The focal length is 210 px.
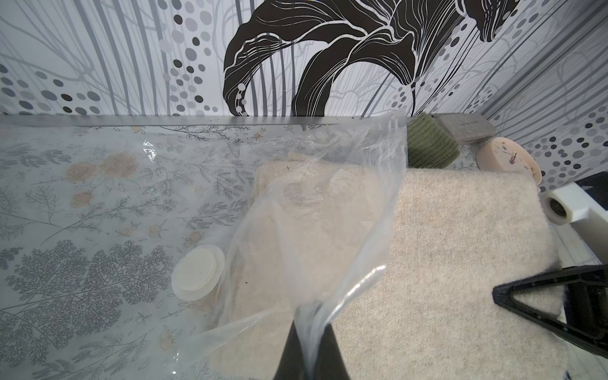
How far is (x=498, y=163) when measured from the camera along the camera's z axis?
1.475 ft

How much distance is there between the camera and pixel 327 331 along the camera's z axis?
75 millimetres

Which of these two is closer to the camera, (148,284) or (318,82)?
(148,284)

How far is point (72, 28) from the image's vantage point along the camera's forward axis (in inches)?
9.79

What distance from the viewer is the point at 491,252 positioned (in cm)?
21.8

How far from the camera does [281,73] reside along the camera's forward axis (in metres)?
0.361

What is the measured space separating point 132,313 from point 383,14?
1.604 ft

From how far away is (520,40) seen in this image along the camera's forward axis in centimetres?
43.8

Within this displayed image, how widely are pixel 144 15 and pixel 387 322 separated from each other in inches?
16.21

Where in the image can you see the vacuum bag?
(296,230)

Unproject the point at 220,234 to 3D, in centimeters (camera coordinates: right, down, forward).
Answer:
(-11.4, 5.3, 28.0)

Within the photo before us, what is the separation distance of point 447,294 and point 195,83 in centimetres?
41.9

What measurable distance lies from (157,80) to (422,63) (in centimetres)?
47.0

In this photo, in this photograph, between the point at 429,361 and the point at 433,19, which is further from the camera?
the point at 433,19

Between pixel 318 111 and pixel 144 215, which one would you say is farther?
pixel 318 111

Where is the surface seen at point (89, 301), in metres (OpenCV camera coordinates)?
(-0.224, 0.105, 0.218)

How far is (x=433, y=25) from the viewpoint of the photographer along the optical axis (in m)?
0.364

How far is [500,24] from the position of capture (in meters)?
0.396
